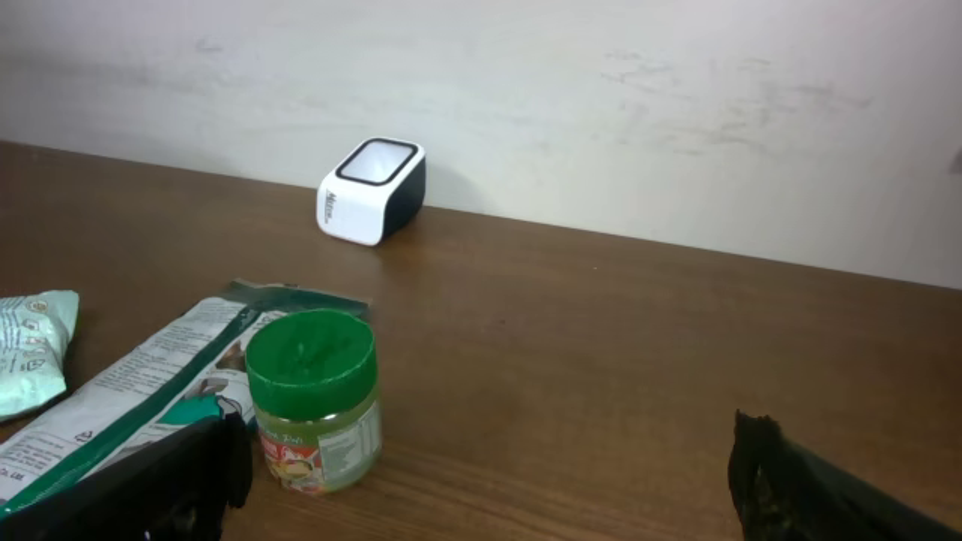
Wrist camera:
Prompt: To line up with the gripper, should the green-lidded jar travel right or left across the picture? Return JSON.
Response: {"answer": "right"}

Prompt: So in this shot, is the pale green pouch right or left of the green-lidded jar? Return JSON.
Response: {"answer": "left"}

